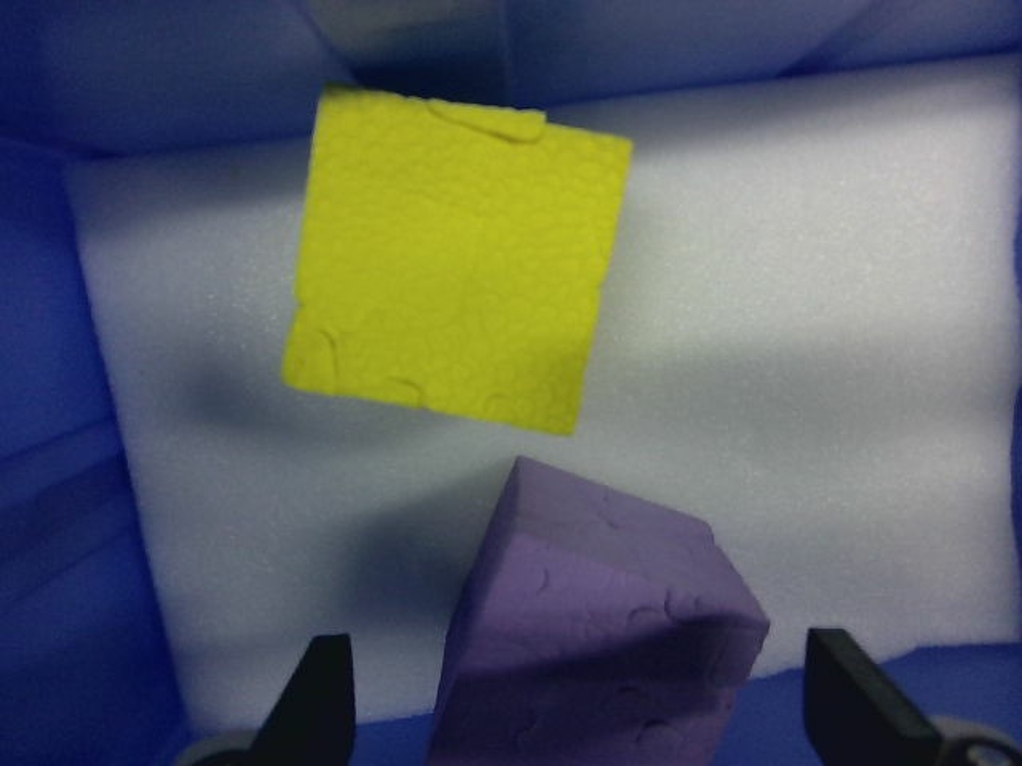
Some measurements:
A gripper closing on the yellow block near (455,264) needs an opening of about 5.9 cm.
The depth of the purple block near (607,624) is 15.7 cm.
The camera sees the yellow block near (455,264) at a depth of 14.3 cm.
